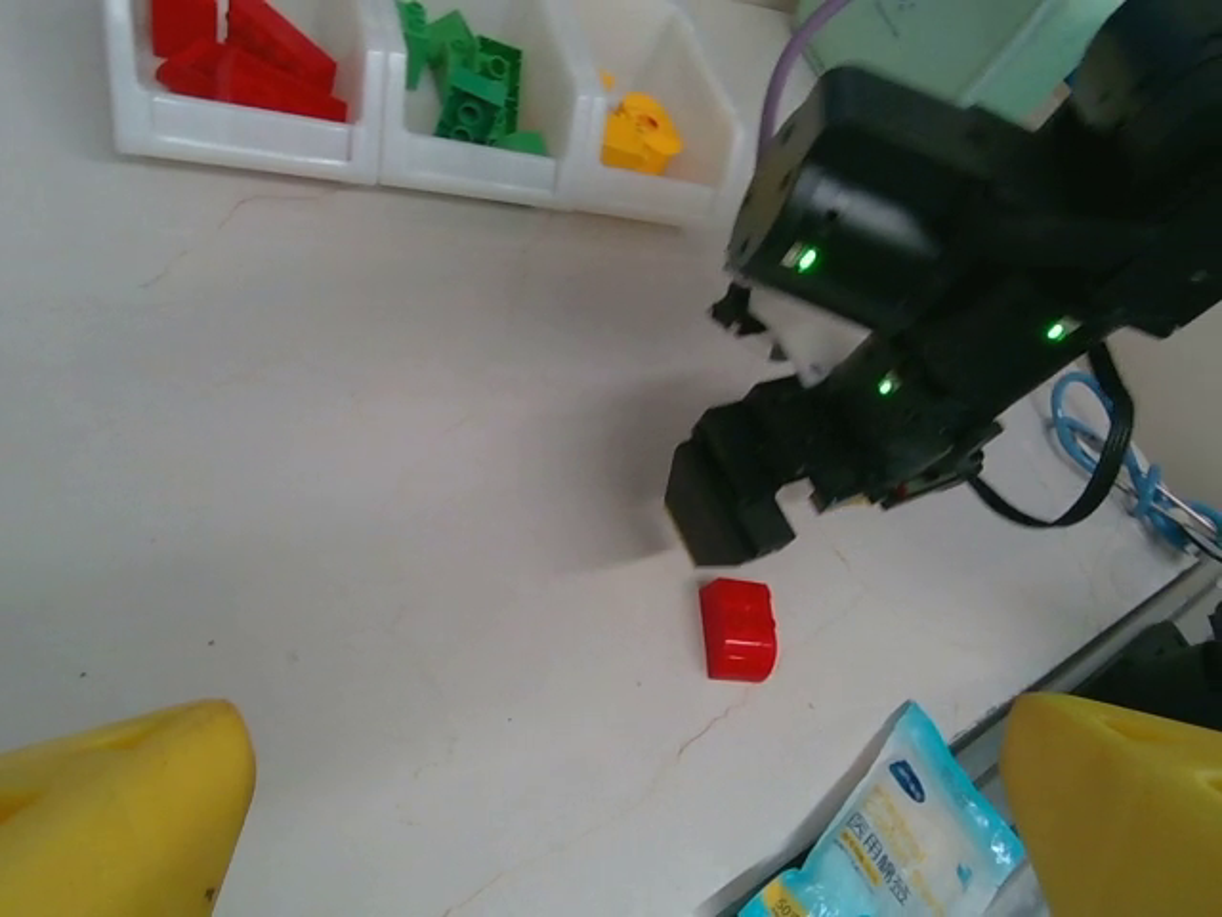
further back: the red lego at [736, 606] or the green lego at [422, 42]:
The green lego.
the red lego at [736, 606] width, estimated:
1.4 inches.
